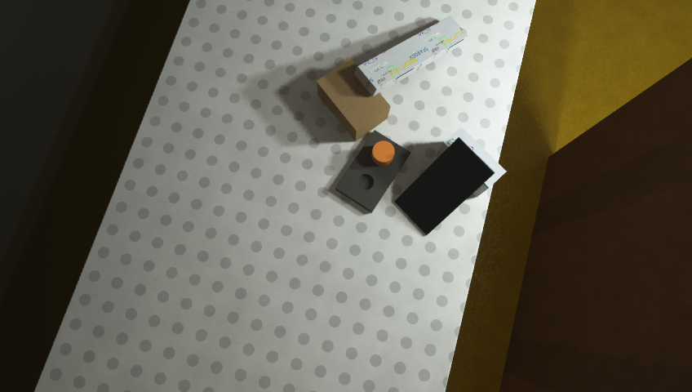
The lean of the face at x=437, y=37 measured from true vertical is 74 degrees.
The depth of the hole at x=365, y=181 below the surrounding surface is 0.006m.
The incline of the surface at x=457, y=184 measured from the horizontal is 34 degrees.
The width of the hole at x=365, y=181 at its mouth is 0.024m.
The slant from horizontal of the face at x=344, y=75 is 0 degrees.
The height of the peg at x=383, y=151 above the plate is 0.020m.
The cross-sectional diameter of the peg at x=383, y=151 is 0.032m.
